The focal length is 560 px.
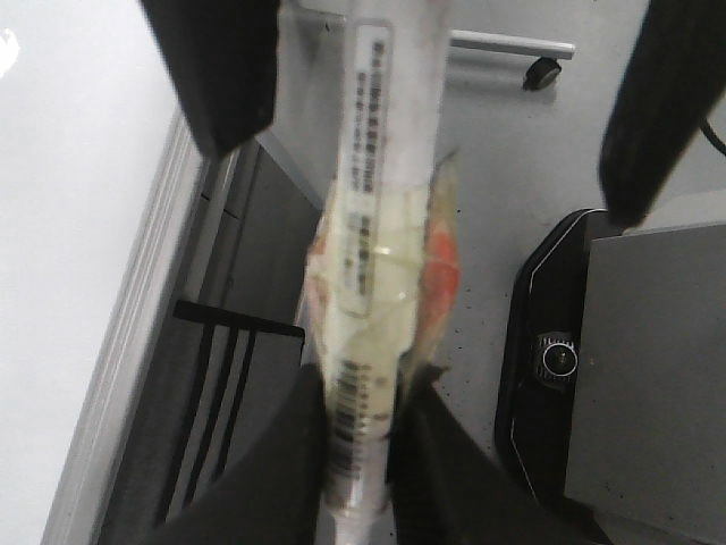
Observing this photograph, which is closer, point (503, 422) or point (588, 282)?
point (588, 282)

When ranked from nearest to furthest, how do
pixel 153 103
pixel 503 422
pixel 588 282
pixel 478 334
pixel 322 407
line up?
pixel 322 407, pixel 153 103, pixel 588 282, pixel 503 422, pixel 478 334

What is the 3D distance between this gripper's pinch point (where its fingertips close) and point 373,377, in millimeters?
27

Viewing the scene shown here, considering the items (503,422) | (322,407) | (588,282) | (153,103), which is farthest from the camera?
(503,422)

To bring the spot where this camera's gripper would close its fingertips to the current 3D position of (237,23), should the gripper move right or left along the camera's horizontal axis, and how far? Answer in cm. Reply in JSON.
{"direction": "left", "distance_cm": 2.0}

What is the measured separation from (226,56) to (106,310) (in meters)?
0.181

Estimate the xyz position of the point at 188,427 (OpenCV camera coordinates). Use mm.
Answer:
(-115, 117, 372)

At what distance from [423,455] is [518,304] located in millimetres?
914

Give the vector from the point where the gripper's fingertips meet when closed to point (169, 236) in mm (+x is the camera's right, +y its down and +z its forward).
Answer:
(-86, -39, 133)

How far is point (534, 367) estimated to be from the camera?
846 mm

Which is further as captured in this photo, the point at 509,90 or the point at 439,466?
the point at 509,90

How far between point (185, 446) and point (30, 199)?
215 mm

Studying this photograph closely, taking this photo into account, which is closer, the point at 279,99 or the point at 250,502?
the point at 250,502

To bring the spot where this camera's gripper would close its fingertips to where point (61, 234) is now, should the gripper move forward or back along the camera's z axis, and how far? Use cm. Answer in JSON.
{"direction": "forward", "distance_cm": 11.0}

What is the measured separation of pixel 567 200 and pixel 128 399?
963 mm

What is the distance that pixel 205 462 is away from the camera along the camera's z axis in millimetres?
408

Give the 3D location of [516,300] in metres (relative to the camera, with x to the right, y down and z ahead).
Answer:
(0.267, 0.088, 0.980)

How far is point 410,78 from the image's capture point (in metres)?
0.076

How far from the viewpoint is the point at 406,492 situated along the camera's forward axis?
0.093 metres

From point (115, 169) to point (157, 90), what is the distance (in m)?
0.041

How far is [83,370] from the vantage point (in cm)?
23.3

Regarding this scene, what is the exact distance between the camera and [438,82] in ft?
0.259

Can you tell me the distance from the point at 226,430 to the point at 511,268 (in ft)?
2.370

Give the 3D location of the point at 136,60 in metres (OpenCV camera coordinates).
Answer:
(-0.098, -0.082, 0.244)

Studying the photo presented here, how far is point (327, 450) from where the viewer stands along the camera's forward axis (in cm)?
9.6

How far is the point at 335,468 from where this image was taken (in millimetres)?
100

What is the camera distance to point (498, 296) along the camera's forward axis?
103.3 centimetres
